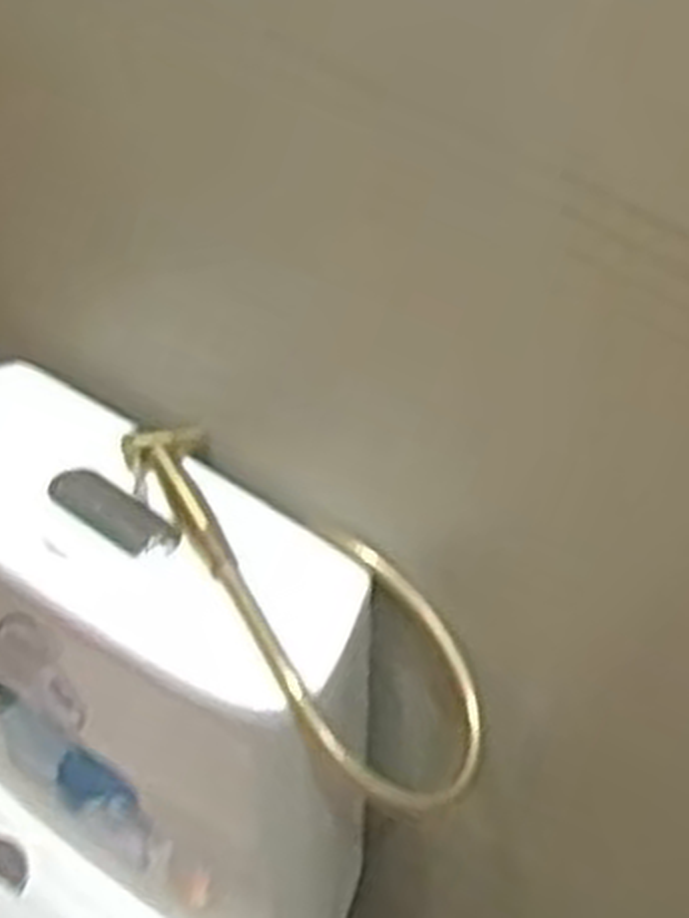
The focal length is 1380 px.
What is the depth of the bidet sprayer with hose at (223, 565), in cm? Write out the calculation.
Edge pixels: (188, 429), (440, 809)
Actual span ≈ 29.3 cm
Span in pixels = √((440 - 188)² + (809 - 429)²) = 456 px
Depth = focal length · actual span / span in pixels = 1380 · 29.3 / 456 = 88.7 cm
